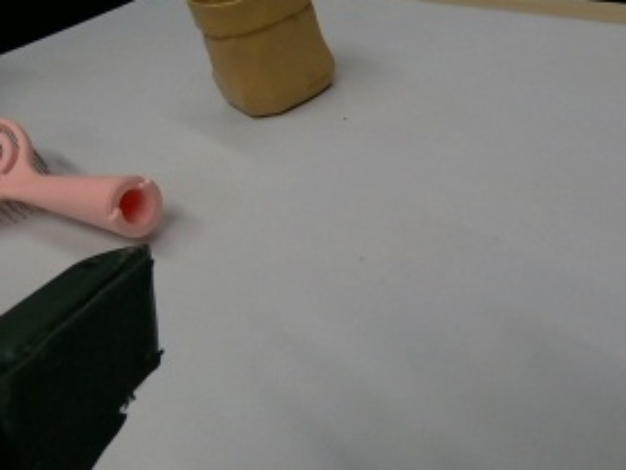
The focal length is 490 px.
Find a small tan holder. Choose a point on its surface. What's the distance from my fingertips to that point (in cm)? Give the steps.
Where the fingertips would meet: at (383, 252), depth ~ 11.2 cm
Small tan holder: at (270, 57), depth ~ 30.8 cm
Forward = object depth - fingertip depth = 30.8 - 11.2 = 19.6 cm
Right of the fingertips ~ -5.6 cm
Down from the fingertips ~ -11.1 cm
Distance = sqrt(forward**2 + right**2 + down**2) = sqrt(19.6**2 + (-5.6)**2 + (-11.1)**2) = 23.2 cm
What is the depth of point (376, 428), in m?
0.16
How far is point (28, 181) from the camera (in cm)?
27.4
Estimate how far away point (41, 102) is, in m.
0.42
